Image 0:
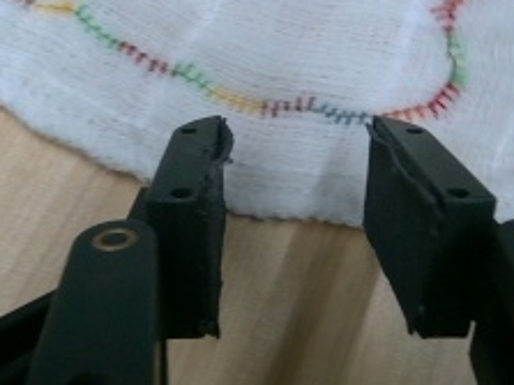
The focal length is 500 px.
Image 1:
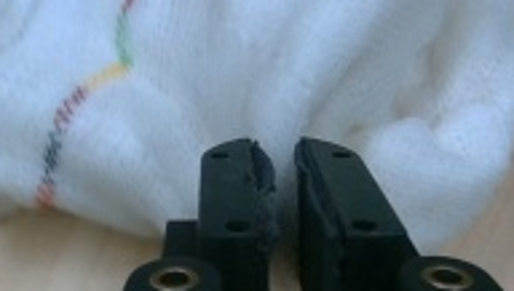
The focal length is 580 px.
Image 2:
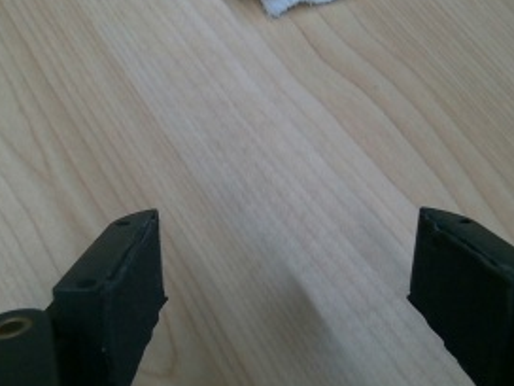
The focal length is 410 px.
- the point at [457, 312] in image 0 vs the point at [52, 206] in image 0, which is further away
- the point at [52, 206] in image 0
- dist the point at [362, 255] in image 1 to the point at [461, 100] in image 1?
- 2.5 in
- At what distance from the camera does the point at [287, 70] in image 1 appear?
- 4.8 in
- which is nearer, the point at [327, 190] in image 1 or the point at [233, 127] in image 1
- the point at [327, 190] in image 1
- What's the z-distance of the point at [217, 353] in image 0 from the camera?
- 4.1 in
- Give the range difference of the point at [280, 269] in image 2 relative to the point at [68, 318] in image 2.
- 2.6 in
